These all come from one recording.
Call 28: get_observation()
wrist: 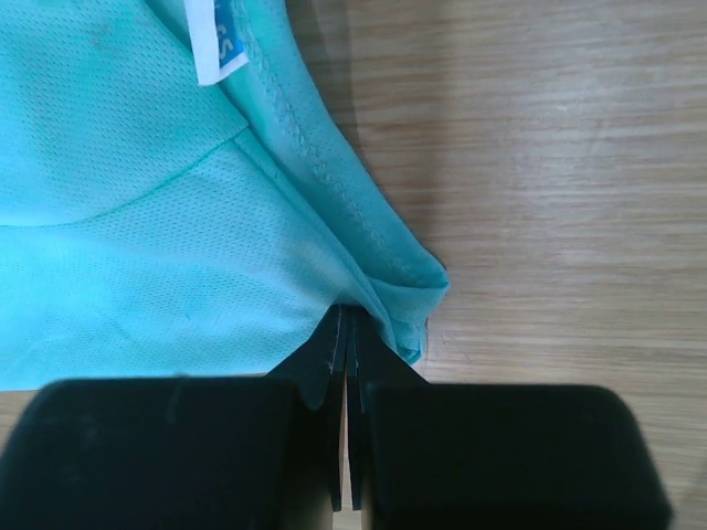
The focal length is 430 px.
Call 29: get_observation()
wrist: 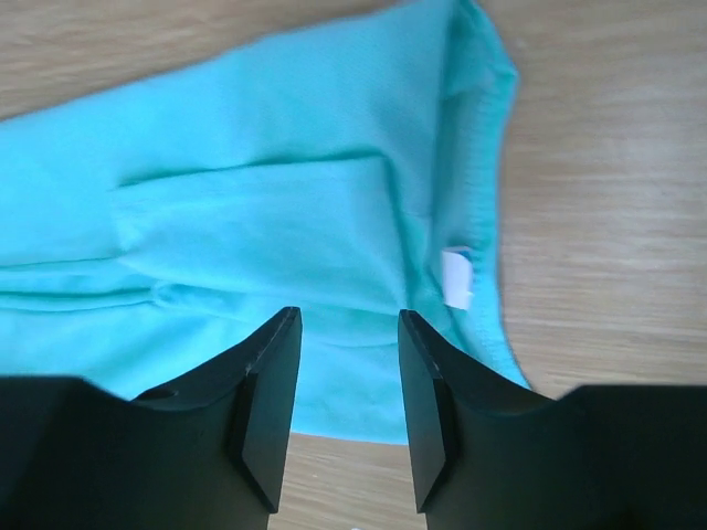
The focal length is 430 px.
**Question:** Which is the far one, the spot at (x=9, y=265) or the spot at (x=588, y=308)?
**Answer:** the spot at (x=9, y=265)

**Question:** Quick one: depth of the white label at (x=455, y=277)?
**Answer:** 20.0 cm

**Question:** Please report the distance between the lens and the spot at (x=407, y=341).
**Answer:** 12.6 cm

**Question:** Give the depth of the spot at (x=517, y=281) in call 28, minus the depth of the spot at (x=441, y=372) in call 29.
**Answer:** 4.4 cm

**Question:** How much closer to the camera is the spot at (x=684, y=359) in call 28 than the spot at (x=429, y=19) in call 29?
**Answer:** 2.3 cm

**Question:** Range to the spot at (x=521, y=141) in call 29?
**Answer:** 17.8 cm

